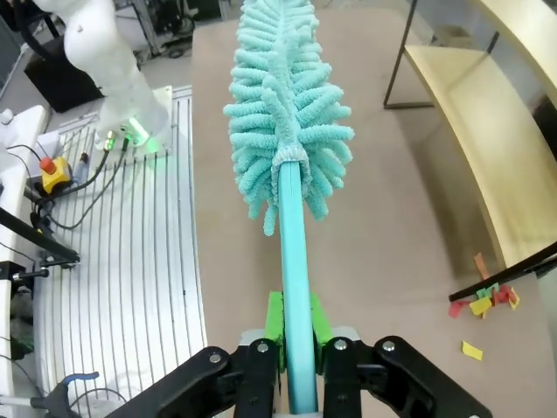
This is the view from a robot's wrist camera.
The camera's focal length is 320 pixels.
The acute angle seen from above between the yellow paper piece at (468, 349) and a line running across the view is 31 degrees.
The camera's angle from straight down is 25 degrees.
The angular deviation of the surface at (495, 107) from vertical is 89 degrees.
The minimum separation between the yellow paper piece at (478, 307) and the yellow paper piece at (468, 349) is 48 millimetres.
